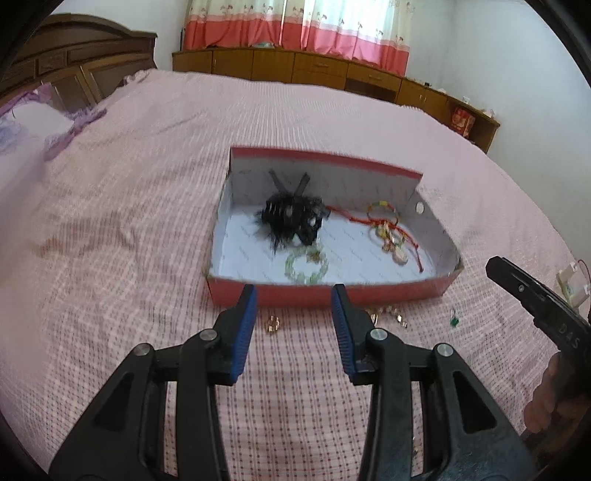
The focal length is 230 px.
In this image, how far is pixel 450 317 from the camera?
0.20 meters

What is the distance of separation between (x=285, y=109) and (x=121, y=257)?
2.052 ft

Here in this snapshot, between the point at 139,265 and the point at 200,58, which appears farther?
the point at 200,58

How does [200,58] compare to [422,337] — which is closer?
[422,337]

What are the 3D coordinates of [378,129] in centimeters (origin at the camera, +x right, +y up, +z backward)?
(26.9, 33.1, -61.3)

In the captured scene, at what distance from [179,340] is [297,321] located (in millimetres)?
103

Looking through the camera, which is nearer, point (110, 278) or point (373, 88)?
point (110, 278)

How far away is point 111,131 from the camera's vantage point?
395mm

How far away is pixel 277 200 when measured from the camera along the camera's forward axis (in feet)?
0.81

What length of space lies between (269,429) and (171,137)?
541 millimetres

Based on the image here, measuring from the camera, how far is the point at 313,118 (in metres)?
0.59

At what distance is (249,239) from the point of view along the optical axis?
10.03 inches

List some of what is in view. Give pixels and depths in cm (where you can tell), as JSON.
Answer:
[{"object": "black feathered hair clip", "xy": [292, 220], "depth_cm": 24.7}, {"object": "green earring", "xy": [453, 322], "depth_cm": 19.5}, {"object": "green bead bracelet", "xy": [307, 266]}, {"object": "gold ring", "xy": [273, 326]}, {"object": "red box", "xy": [381, 291], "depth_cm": 18.4}]

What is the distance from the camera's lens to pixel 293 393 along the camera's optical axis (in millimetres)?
142

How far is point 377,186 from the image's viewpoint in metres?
0.29

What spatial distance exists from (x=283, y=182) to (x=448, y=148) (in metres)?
0.75

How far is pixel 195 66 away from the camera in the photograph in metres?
1.52

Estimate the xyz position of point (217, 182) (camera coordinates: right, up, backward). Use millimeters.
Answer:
(-109, 78, -315)
